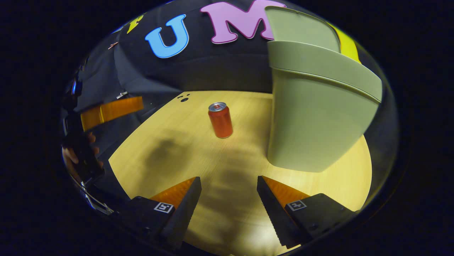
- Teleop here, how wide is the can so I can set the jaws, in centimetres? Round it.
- 6cm
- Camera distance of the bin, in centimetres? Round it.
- 12cm
